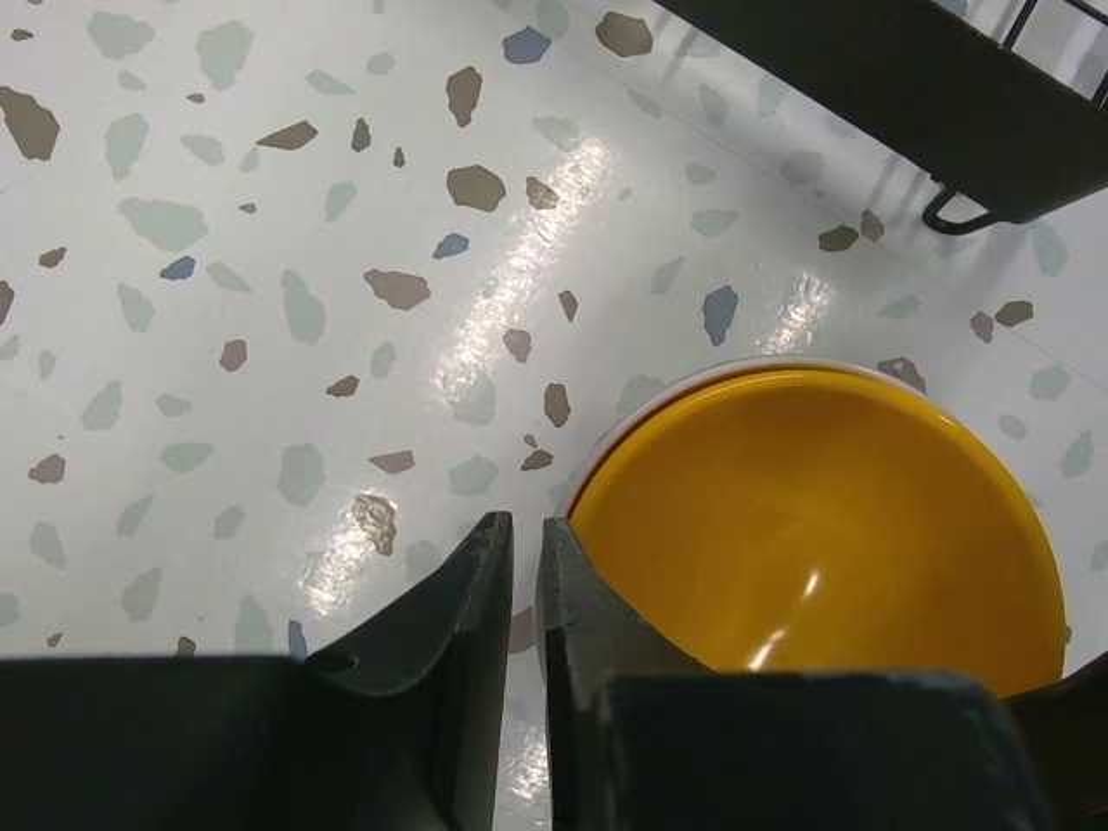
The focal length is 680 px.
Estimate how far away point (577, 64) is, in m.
0.219
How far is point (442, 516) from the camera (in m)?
0.214
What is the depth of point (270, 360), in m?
0.211
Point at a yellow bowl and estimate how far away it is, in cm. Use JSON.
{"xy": [793, 518], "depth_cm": 18.1}
